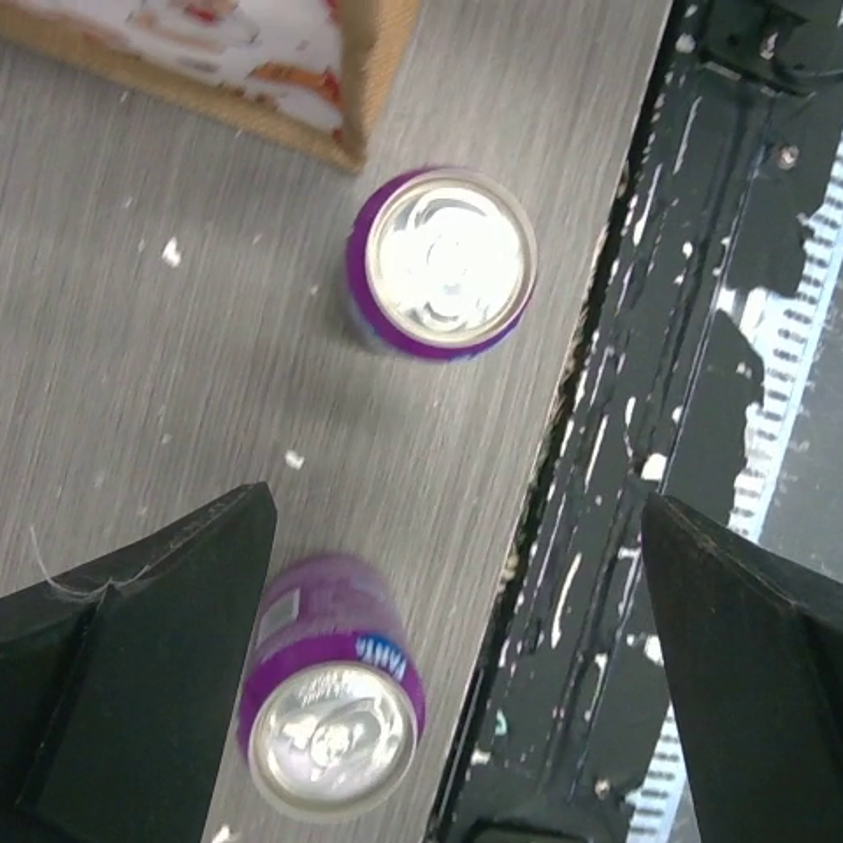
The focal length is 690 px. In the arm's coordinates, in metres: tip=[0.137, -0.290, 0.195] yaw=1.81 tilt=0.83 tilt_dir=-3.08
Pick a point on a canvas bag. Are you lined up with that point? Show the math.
Canvas bag: at (50, 34)
Spot straight below the gripper: (383, 431)
Offset right in the picture ≈ -0.140 m
Offset up in the picture ≈ 0.166 m
Picture right, in the arm's axes = (cos(yaw), sin(yaw)) = (cos(1.81), sin(1.81)) = (-0.237, 0.972)
Picture up, in the arm's axes = (-sin(yaw), cos(yaw)) = (-0.972, -0.237)
Move = offset right × picture right + offset up × picture up = -0.140 × (-0.237, 0.972) + 0.166 × (-0.972, -0.237) = (-0.128, -0.175) m
Goal = tip + move = (0.137, -0.290) + (-0.128, -0.175) = (0.009, -0.465) m
Distance to move = √((-0.128)² + (-0.175)²) = 0.217 m
Lined up (within 0.02 m)? 0.217 ≥ 0.02, so no
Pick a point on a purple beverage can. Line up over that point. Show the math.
Purple beverage can: at (439, 259)
Spot straight below the gripper: (383, 431)
Offset right in the picture ≈ 0.007 m
Offset up in the picture ≈ 0.064 m
Picture right, in the arm's axes = (cos(yaw), sin(yaw)) = (cos(1.81), sin(1.81)) = (-0.237, 0.972)
Picture up, in the arm's axes = (-sin(yaw), cos(yaw)) = (-0.972, -0.237)
Move = offset right × picture right + offset up × picture up = 0.007 × (-0.237, 0.972) + 0.064 × (-0.972, -0.237) = (-0.064, -0.008) m
Goal = tip + move = (0.137, -0.290) + (-0.064, -0.008) = (0.073, -0.298) m
Distance to move = √((-0.064)² + (-0.008)²) = 0.064 m
Lined up already (within 0.02 m)? 0.064 ≥ 0.02, so no
